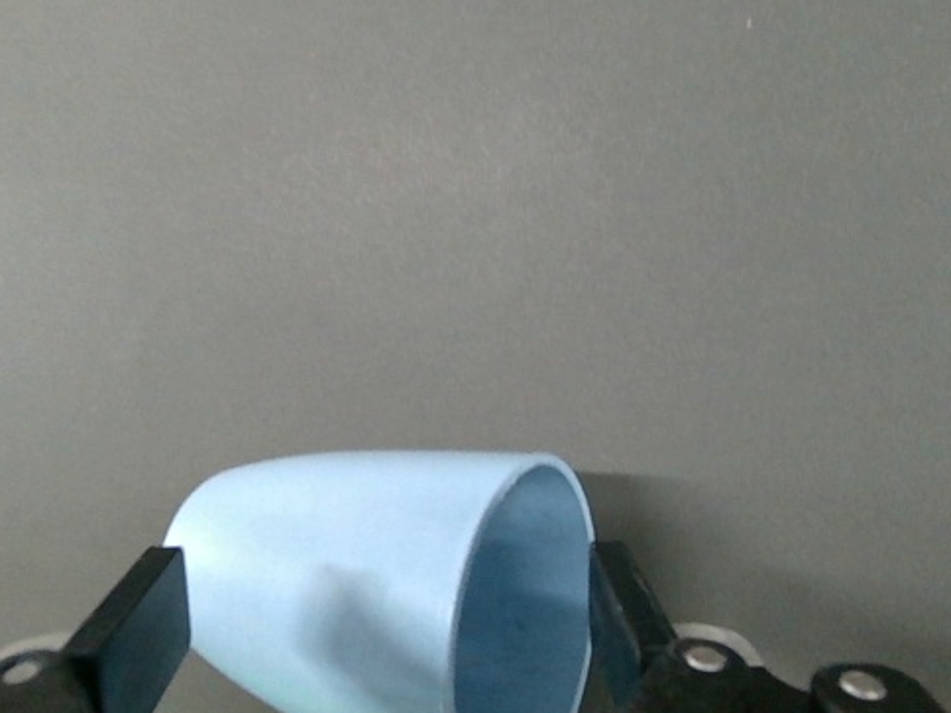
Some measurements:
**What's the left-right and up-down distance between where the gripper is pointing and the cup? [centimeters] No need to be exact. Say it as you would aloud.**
Right: zero centimetres / up: one centimetre.

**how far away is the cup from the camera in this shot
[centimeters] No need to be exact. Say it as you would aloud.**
Fourteen centimetres.

